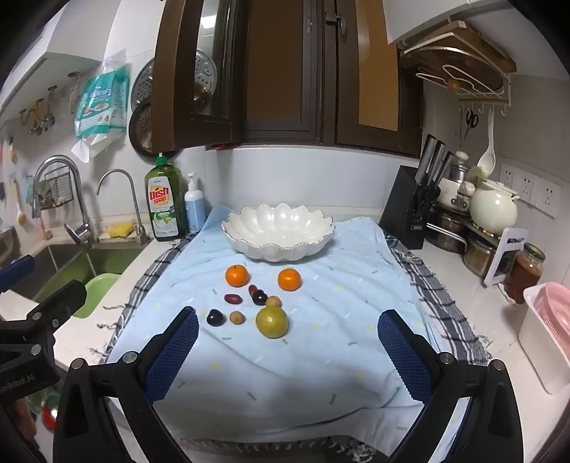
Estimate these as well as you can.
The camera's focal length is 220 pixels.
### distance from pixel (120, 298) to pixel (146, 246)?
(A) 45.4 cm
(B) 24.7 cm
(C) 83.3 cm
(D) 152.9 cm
(B) 24.7 cm

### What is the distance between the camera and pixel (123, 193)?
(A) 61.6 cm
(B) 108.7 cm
(A) 61.6 cm

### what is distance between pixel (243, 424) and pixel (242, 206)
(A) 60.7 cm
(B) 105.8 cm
(A) 60.7 cm

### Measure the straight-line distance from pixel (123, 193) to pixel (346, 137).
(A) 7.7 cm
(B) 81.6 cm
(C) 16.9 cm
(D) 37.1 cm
(B) 81.6 cm

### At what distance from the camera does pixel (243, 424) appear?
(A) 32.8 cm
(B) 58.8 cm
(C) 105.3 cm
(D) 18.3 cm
(D) 18.3 cm

